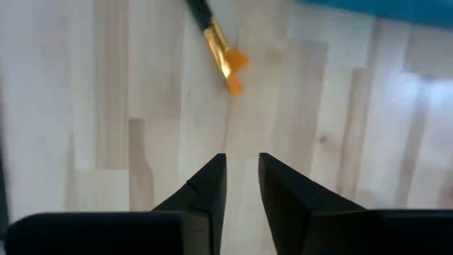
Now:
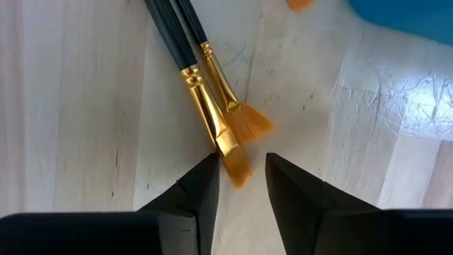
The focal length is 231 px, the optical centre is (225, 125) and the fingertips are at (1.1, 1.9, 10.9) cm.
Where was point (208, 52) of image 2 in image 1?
[214, 22]
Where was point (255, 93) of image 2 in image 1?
[241, 43]
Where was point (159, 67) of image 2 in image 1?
[191, 31]
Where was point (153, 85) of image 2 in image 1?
[188, 40]
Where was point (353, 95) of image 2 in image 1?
[295, 43]
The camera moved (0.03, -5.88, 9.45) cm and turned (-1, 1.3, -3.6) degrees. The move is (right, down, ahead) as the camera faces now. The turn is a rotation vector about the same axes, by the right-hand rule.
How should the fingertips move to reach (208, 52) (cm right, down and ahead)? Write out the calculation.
In image 1: (214, 22)
Lens distortion: small
With the camera's turn undone = (214, 22) rotated by (1, -1.3, 3.6) degrees = (215, 16)
Shift in y = 16 − 52 = -36 px
Pixels from centre = 16 − 125 = -109 px
Depth = (focal length × move down − pixels from centre × move ahead) / shift = (231 × (-5.88) − (-109) × 9.45) / (-36) = (-1358.28 − (-1030.05)) / (-36) = -328.23 / (-36) = 9.1 cm
Right of the camera = (x − centre x) × depth / focal length = (208 − 225) × 9.1 / 231 = -0.7 cm
Down from the camera = (y − centre y) × depth / focal length = (52 − 125) × 9.1 / 231 = -2.9 cm
Offset = (right, down, depth) − fingertips = (-0.7, -2.9, 9.1) − (1.1, 1.9, 10.9) = (-1.8, -4.8, -1.8) cm
Is that point where the fingertips would close? no
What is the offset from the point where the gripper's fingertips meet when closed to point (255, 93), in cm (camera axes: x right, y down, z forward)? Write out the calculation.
In image 1: (241, 43)
Lens distortion: small
With the camera's turn undone = (241, 43) rotated by (1, -1.3, 3.6) degrees = (241, 40)
Shift in y = 40 − 93 = -53 px
Pixels from centre = 40 − 125 = -85 px
Depth = (focal length × move down − pixels from centre × move ahead) / shift = (231 × (-5.88) − (-85) × 9.45) / (-53) = (-1358.28 − (-803.25)) / (-53) = -555.03 / (-53) = 10.5 cm
Right of the camera = (x − centre x) × depth / focal length = (255 − 225) × 10.5 / 231 = 1.4 cm
Down from the camera = (y − centre y) × depth / focal length = (93 − 125) × 10.5 / 231 = -1.5 cm
Offset = (right, down, depth) − fingertips = (1.4, -1.5, 10.5) − (1.1, 1.9, 10.9) = (0.3, -3.4, -0.4) cm
Is that point where the fingertips would close? no
